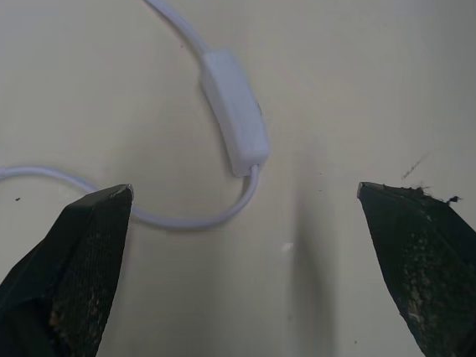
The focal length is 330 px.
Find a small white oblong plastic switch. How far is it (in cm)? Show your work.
Position in the image: (225, 87)
Opposite edges: (216, 117), (257, 103)
Size in the image = sqrt((257 - 216)^2 + (117 - 103)^2) = 43 px
True size ≈ 2.0 cm
Depth = focal length * true size / size in the image = 330 * 2.0 / 43 = 15.3 cm
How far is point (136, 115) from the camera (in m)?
0.165
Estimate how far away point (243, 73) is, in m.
0.175
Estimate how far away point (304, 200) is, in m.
0.146
